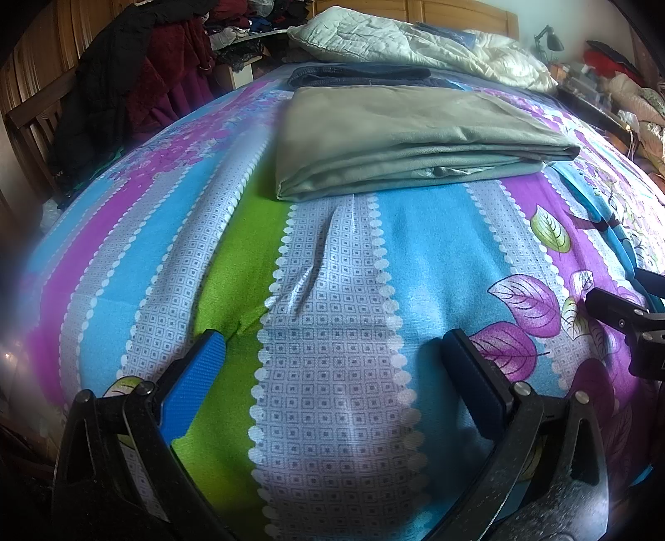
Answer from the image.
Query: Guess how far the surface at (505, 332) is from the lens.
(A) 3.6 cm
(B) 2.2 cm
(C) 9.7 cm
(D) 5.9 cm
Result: (C) 9.7 cm
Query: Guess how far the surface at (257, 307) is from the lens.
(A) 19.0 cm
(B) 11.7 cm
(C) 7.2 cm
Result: (B) 11.7 cm
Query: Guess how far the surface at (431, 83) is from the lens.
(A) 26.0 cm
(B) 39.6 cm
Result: (B) 39.6 cm
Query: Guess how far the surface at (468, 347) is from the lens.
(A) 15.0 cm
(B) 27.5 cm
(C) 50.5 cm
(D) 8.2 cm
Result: (D) 8.2 cm
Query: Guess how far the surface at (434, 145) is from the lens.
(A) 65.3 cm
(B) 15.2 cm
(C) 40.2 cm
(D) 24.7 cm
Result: (B) 15.2 cm
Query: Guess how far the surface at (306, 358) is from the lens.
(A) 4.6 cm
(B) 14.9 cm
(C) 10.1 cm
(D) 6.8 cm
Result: (C) 10.1 cm
